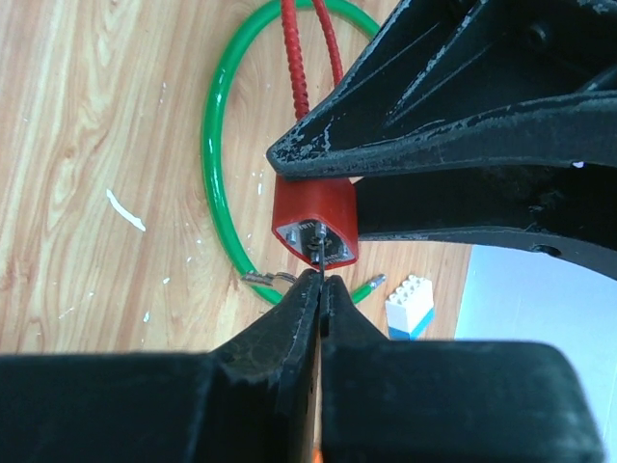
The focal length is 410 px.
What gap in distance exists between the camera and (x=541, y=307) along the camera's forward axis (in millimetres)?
635

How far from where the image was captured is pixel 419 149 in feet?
0.335

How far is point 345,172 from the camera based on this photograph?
116mm

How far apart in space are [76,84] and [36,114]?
26mm

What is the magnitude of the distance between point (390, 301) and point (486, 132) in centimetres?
43.1

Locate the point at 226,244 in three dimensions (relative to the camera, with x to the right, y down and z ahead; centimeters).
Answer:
(-6.0, 1.0, 31.1)

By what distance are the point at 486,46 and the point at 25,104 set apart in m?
0.218

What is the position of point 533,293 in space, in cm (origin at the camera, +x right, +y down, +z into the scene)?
(36.6, 10.1, 64.5)

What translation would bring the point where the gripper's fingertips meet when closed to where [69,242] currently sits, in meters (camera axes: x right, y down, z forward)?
(-0.138, -0.011, 0.091)

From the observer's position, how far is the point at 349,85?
0.125 metres

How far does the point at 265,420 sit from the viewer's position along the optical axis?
53 millimetres

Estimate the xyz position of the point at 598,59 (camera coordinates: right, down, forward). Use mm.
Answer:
(65, -39, 87)

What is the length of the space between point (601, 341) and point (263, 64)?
0.607 metres

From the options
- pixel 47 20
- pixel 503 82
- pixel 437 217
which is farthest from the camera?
pixel 47 20

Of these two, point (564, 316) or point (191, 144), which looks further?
point (564, 316)

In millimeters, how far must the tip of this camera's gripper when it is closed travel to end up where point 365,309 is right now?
342

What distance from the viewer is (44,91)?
0.723 ft

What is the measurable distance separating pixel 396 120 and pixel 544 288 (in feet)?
2.115

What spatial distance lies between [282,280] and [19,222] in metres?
0.200

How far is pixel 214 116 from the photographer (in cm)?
28.4

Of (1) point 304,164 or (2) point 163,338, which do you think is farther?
(2) point 163,338

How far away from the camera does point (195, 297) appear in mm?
306

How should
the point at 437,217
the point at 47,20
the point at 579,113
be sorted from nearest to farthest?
the point at 579,113
the point at 437,217
the point at 47,20

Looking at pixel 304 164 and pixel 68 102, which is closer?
pixel 304 164

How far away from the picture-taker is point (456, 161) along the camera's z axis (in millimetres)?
102

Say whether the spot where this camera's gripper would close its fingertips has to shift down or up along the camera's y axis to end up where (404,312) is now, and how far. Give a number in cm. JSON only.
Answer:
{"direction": "down", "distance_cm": 8.0}

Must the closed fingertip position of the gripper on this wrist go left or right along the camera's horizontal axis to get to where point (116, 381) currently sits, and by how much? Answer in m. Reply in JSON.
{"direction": "left", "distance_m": 0.020}
